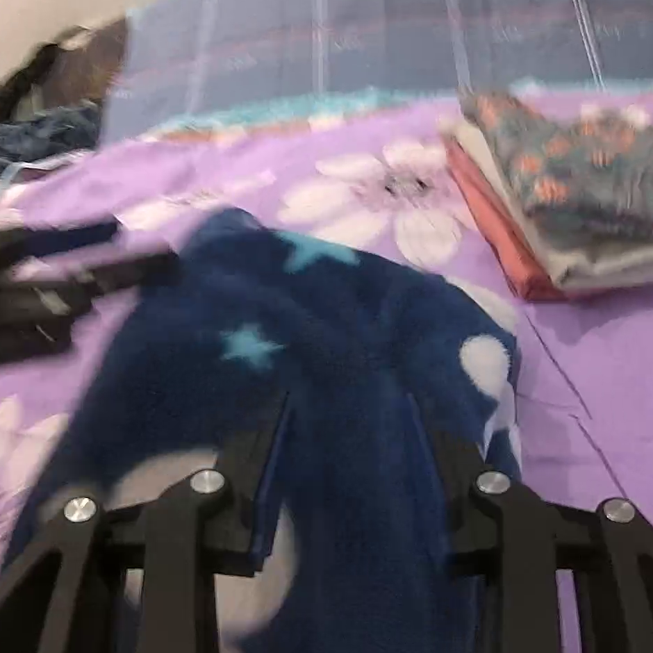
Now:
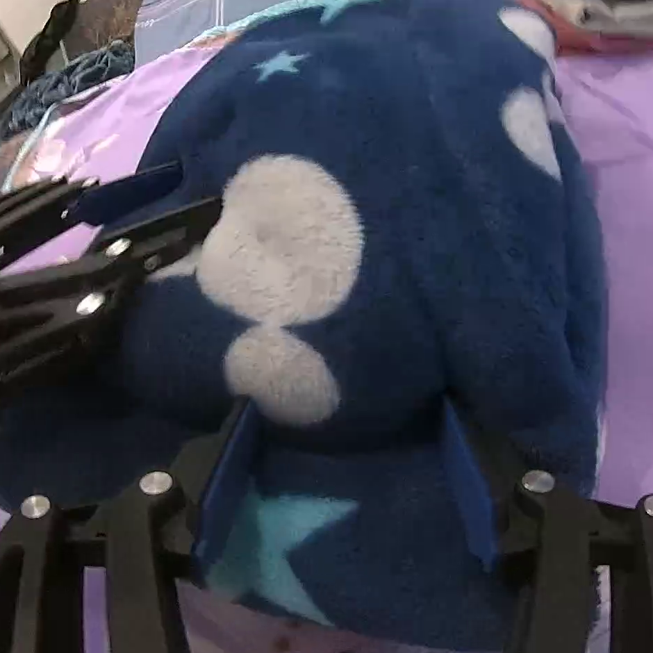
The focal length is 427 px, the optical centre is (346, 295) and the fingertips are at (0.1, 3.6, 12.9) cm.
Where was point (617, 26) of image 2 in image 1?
[595, 281]
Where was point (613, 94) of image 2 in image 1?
[571, 370]
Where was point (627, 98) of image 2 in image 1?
[584, 378]
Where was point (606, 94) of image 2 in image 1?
[564, 368]
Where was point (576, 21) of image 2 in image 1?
[555, 280]
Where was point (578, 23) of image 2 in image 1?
[557, 282]
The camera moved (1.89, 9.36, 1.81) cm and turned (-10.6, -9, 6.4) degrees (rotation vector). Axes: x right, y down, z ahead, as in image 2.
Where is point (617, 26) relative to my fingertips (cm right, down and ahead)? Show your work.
Match in image 1: (595, 281)
Lens distortion: too large to triangulate
Estimated depth ≈ 18.1 cm
Right of the camera ≈ 16.4 cm
Down from the camera ≈ -16.4 cm
From the fingertips = (right, down, depth) - fingertips = (16.4, -16.4, 18.1) - (0.1, 3.6, 12.9) = (16.3, -20.0, 5.2) cm
If I closed now, would that point be between the fingertips? no
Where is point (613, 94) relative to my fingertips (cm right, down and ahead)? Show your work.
Match in image 1: (571, 370)
Lens distortion: too large to triangulate
Estimated depth ≈ 17.4 cm
Right of the camera ≈ 14.0 cm
Down from the camera ≈ -10.6 cm
From the fingertips = (right, down, depth) - fingertips = (14.0, -10.6, 17.4) - (0.1, 3.6, 12.9) = (13.9, -14.2, 4.5) cm
If I closed now, would that point be between the fingertips? no
